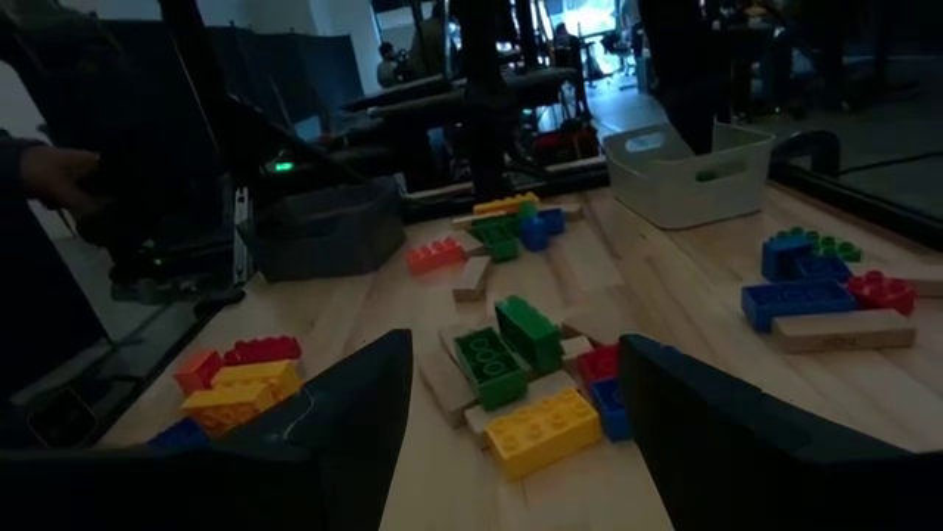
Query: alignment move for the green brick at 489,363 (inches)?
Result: 0.1 left, 4.6 down
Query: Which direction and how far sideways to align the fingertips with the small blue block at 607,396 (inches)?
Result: 2.8 right
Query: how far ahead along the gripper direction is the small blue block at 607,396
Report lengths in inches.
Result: 6.0
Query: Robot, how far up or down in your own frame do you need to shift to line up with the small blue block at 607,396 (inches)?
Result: 4.8 down
